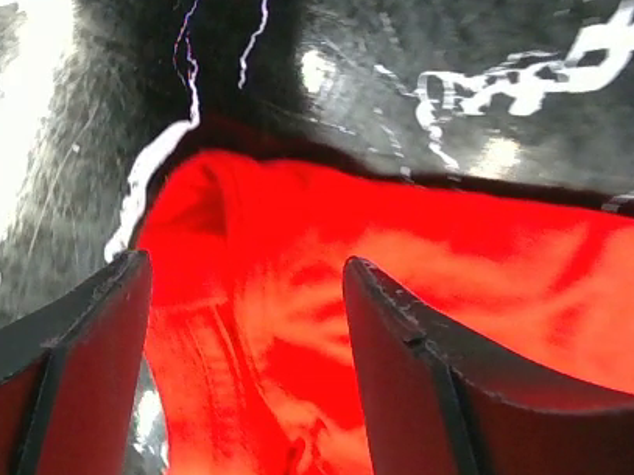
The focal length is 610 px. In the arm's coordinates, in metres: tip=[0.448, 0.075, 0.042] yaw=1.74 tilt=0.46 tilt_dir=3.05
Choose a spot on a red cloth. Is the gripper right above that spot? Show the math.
Red cloth: pixel (631, 306)
Going straight down, the gripper lands at: (238, 232)
Error right in the picture ≈ 0.128 m
Error up in the picture ≈ -0.034 m
Picture right, in the arm's axes = (cos(yaw), sin(yaw)) = (cos(1.74), sin(1.74)) = (-0.168, 0.986)
Picture up, in the arm's axes = (-sin(yaw), cos(yaw)) = (-0.986, -0.168)
Move = error right * picture right + error up * picture up = 0.128 * (-0.168, 0.986) + (-0.034) * (-0.986, -0.168) = (0.012, 0.132) m
Target = tip + move = (0.448, 0.075) + (0.012, 0.132) = (0.460, 0.207) m
Length of the move = sqrt(0.012^2 + 0.132^2) = 0.133 m
Lined up (within 0.02 m)? 0.133 >= 0.02, so no
